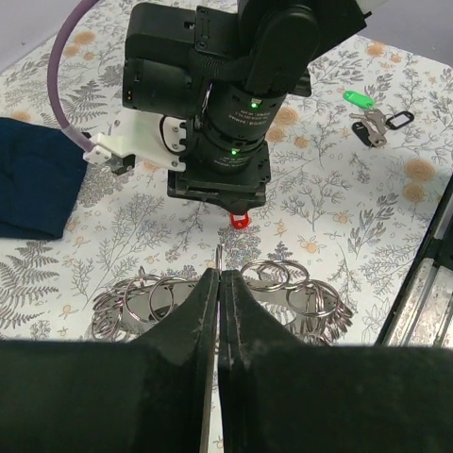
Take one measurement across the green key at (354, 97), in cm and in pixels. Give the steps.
Physical span ≈ 4.9 cm
Edge pixels: (344, 92), (373, 106)
Span in the image = √((373 - 344)² + (106 - 92)²) = 32 px
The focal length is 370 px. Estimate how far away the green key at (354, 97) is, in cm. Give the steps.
Depth = focal length · physical span / span in the image = 370 · 4.9 / 32 = 56.7 cm
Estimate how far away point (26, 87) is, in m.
0.597
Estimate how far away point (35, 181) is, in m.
0.460
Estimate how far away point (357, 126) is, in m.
0.531
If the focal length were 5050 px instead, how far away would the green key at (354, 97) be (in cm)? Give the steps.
Depth = focal length · physical span / span in the image = 5050 · 4.9 / 32 = 773.3 cm
